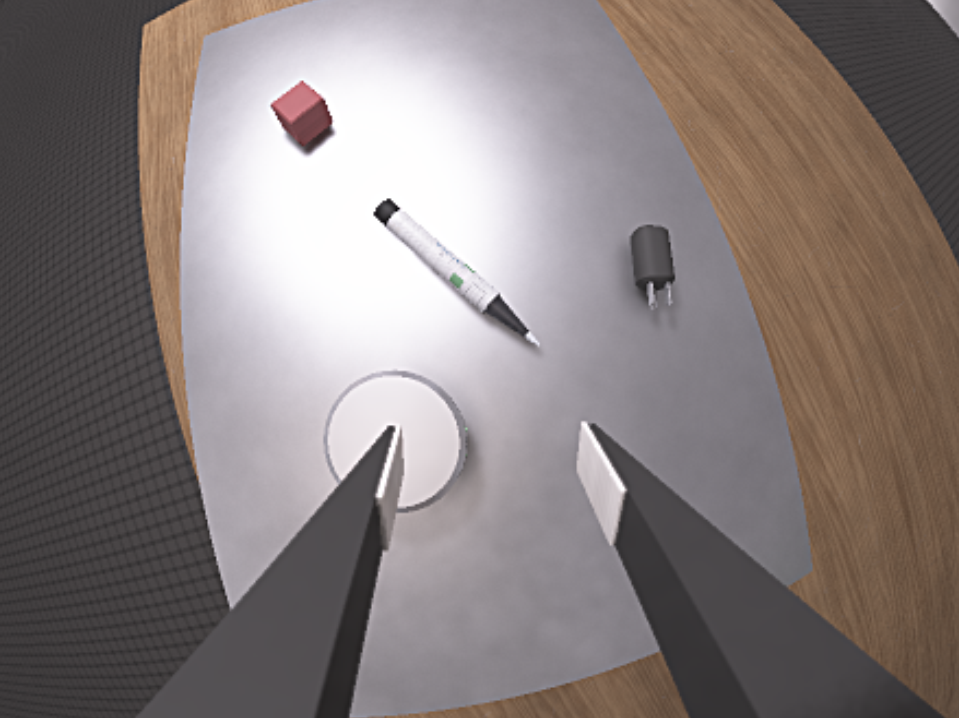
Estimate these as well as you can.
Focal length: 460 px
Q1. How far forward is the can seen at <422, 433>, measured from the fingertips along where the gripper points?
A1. 111mm

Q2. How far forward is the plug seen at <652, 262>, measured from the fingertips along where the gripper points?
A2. 164mm

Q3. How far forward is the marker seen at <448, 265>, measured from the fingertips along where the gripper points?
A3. 175mm

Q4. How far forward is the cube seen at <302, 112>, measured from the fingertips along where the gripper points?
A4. 218mm

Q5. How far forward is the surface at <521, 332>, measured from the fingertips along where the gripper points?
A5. 160mm

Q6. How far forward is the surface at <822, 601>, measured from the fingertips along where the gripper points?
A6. 59mm

